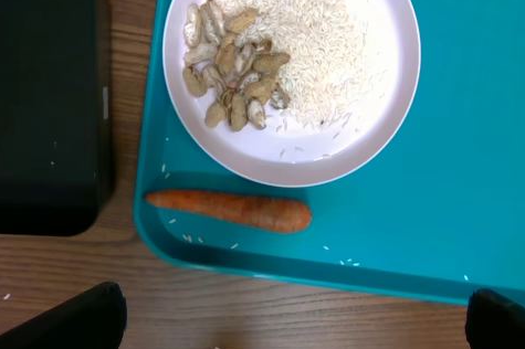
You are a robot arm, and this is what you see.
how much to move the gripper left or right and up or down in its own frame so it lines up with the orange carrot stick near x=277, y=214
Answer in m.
0.015 metres left; 0.074 metres down
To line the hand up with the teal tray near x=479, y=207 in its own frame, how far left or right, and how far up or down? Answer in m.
0.163 metres right; 0.094 metres down
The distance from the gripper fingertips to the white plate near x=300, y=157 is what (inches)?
7.9 inches
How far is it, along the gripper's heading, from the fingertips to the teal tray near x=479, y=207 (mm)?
205 millimetres
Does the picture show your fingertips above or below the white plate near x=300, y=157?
below
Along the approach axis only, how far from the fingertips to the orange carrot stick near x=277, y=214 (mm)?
161 millimetres
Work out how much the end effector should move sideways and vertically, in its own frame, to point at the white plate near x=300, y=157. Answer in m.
0.002 metres right; 0.042 metres down
